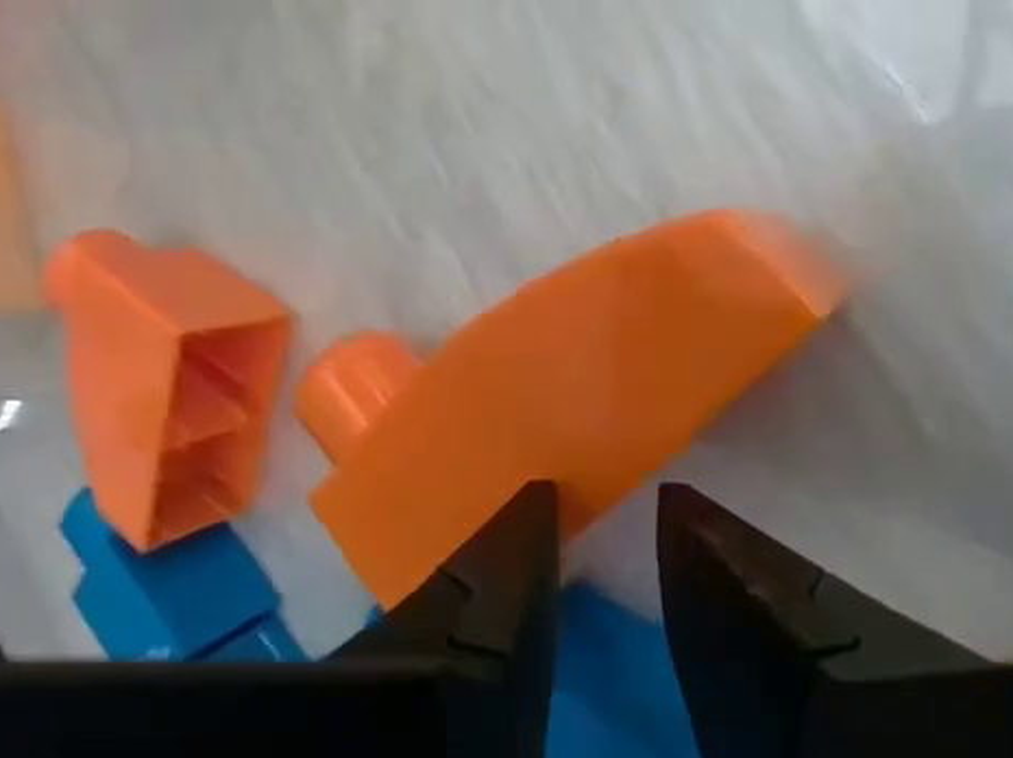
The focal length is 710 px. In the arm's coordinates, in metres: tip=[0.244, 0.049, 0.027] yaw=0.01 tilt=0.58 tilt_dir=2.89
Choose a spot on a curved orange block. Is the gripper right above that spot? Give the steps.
Curved orange block: at (574, 414)
Where the gripper would land: (619, 512)
Error right in the picture ≈ -0.003 m
Error up in the picture ≈ 0.017 m
Picture right, in the arm's axes = (cos(yaw), sin(yaw)) = (cos(0.01), sin(0.01)) = (1.000, 0.010)
Picture up, in the arm's axes = (-sin(yaw), cos(yaw)) = (-0.010, 1.000)
Move = error right × picture right + error up × picture up = -0.003 × (1.000, 0.010) + 0.017 × (-0.010, 1.000) = (-0.003, 0.017) m
Target = tip + move = (0.244, 0.049) + (-0.003, 0.017) = (0.241, 0.066) m
Length of the move = √((-0.003)² + 0.017²) = 0.017 m
Lined up (within 0.02 m)? 0.017 < 0.02, so yes
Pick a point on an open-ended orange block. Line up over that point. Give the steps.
Open-ended orange block: at (171, 414)
Where the gripper would land: (619, 512)
Error right in the picture ≈ -0.117 m
Error up in the picture ≈ 0.000 m
Picture right, in the arm's axes = (cos(yaw), sin(yaw)) = (cos(0.01), sin(0.01)) = (1.000, 0.010)
Picture up, in the arm's axes = (-sin(yaw), cos(yaw)) = (-0.010, 1.000)
Move = error right × picture right + error up × picture up = -0.117 × (1.000, 0.010) + 0.000 × (-0.010, 1.000) = (-0.117, -0.001) m
Target = tip + move = (0.244, 0.049) + (-0.117, -0.001) = (0.127, 0.048) m
Length of the move = √((-0.117)² + (-0.001)²) = 0.117 m
Lined up to begin with (within 0.02 m)? 0.117 ≥ 0.02, so no
